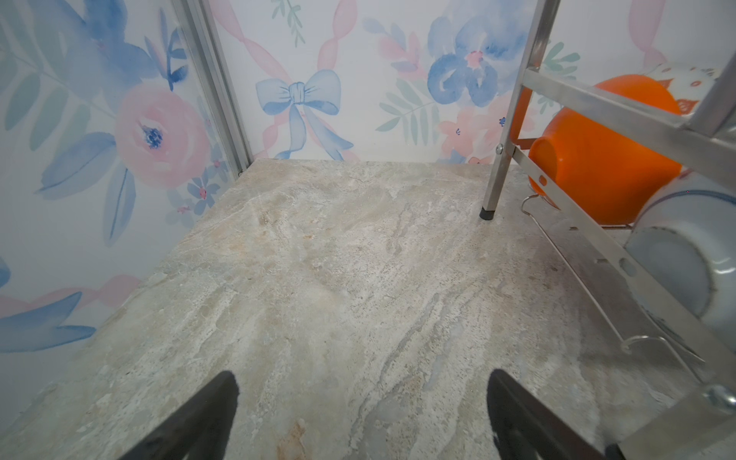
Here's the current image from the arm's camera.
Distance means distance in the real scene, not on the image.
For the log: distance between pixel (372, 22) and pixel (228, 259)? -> I get 350 millimeters.
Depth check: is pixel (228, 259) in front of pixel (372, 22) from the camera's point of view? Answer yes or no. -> yes
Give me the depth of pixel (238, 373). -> Roughly 193 millimeters from the viewpoint.
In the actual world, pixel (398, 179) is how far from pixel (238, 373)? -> Somewhere around 310 millimeters.
